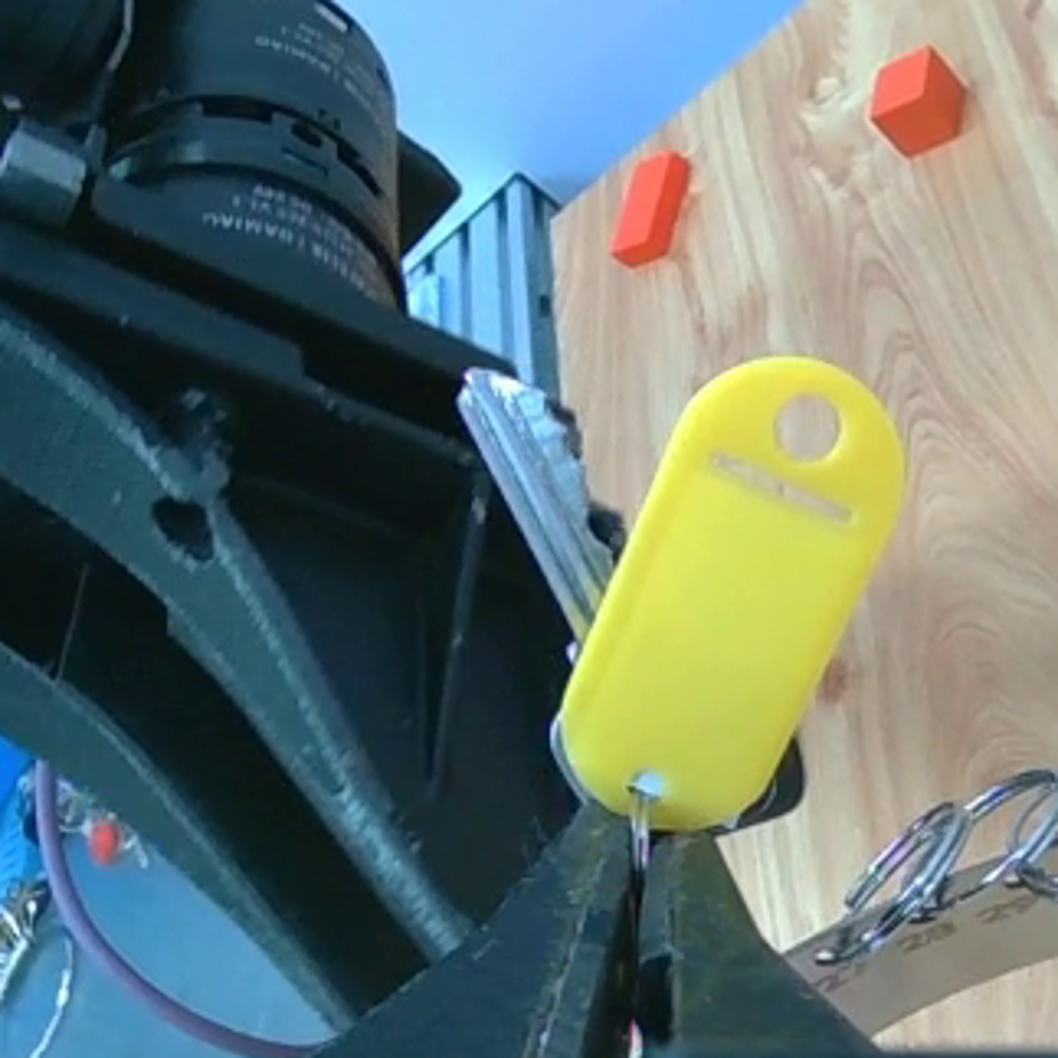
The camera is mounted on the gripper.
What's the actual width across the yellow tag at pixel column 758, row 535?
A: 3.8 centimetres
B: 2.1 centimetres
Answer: B
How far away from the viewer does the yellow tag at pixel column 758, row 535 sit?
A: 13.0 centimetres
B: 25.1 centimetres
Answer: A
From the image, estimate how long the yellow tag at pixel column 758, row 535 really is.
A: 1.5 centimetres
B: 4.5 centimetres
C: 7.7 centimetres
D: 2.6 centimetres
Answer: B
